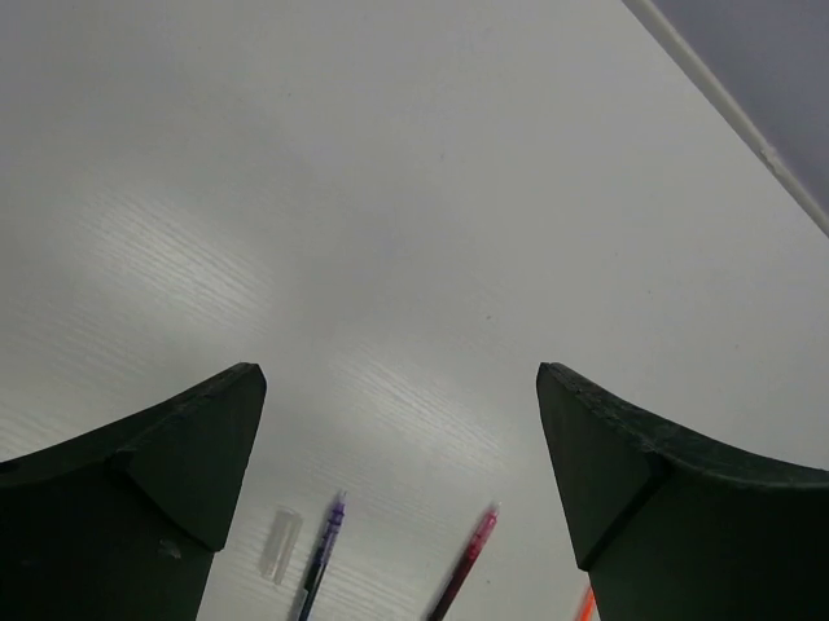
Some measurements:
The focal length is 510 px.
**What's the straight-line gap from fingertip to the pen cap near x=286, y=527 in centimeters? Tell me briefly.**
Around 23.0 centimetres to the pen cap near x=286, y=527.

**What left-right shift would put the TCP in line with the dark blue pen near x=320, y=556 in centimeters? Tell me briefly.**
Estimate: 5.9 centimetres left.

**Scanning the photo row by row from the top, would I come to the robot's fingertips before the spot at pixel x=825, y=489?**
Yes.

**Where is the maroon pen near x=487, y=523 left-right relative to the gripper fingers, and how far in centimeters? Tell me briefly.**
5.9 centimetres right to line up with the maroon pen near x=487, y=523.

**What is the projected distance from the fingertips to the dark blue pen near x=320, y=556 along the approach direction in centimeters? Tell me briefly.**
Still 0.6 centimetres.

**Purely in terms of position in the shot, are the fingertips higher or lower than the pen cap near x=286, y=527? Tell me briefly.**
In the shot, the fingertips appear higher than the pen cap near x=286, y=527.

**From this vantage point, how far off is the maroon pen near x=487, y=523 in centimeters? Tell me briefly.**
About 38.5 centimetres from the camera.

